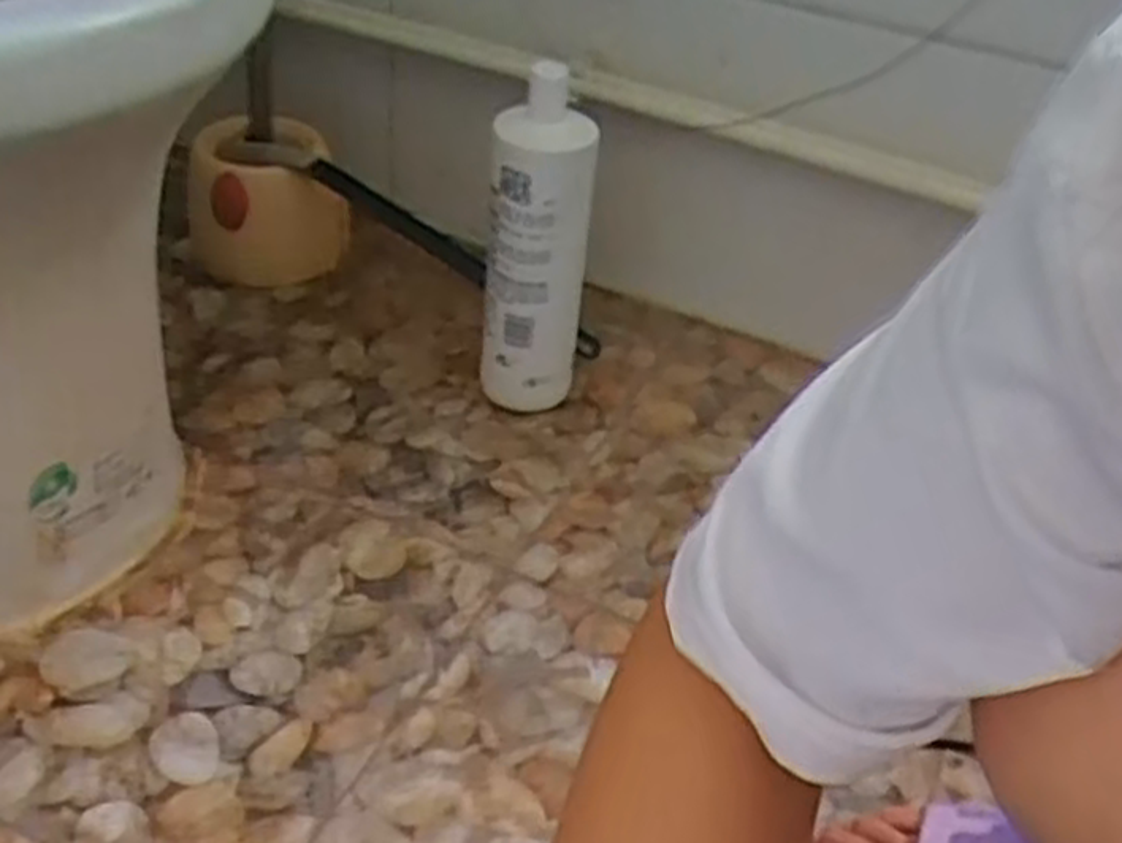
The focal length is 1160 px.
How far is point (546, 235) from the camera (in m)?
0.854
